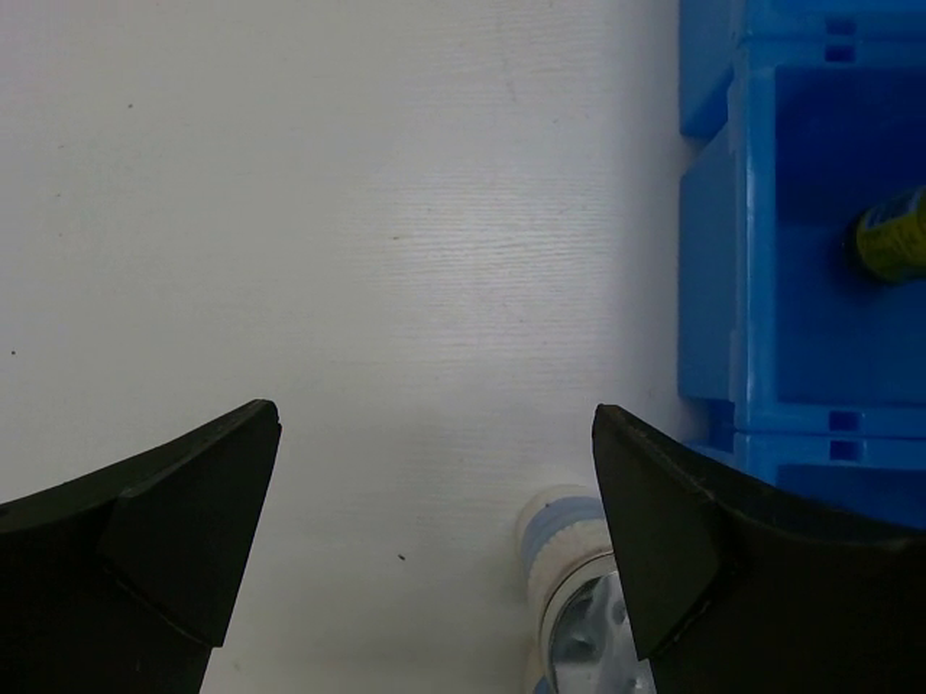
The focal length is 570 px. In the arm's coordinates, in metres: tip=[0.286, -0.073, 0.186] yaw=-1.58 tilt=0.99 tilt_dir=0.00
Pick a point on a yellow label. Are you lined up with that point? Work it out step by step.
Yellow label: pixel (891, 227)
Going straight down, the gripper lands at: (450, 415)
Offset right in the image ≈ 0.216 m
Offset up in the image ≈ 0.090 m
Image right, in the arm's axes = (cos(yaw), sin(yaw)) = (cos(-1.58), sin(-1.58)) = (-0.009, -1.000)
Image up, in the arm's axes = (-sin(yaw), cos(yaw)) = (1.000, -0.009)
Move = offset right × image right + offset up × image up = 0.216 × (-0.009, -1.000) + 0.090 × (1.000, -0.009) = (0.088, -0.217) m
Goal = tip + move = (0.286, -0.073) + (0.088, -0.217) = (0.374, -0.290) m
Length of the move = √(0.088² + (-0.217)²) = 0.234 m
Lined up (within 0.02 m)? 0.234 ≥ 0.02, so no
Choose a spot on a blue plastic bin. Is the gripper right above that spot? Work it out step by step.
Blue plastic bin: pixel (796, 346)
Going straight down, the gripper lands at: (450, 415)
Offset right in the image ≈ 0.192 m
Offset up in the image ≈ 0.038 m
Image right, in the arm's axes = (cos(yaw), sin(yaw)) = (cos(-1.58), sin(-1.58)) = (-0.009, -1.000)
Image up, in the arm's axes = (-sin(yaw), cos(yaw)) = (1.000, -0.009)
Move = offset right × image right + offset up × image up = 0.192 × (-0.009, -1.000) + 0.038 × (1.000, -0.009) = (0.036, -0.192) m
Goal = tip + move = (0.286, -0.073) + (0.036, -0.192) = (0.322, -0.265) m
Length of the move = √(0.036² + (-0.192)²) = 0.195 m
Lined up (within 0.02 m)? 0.195 ≥ 0.02, so no
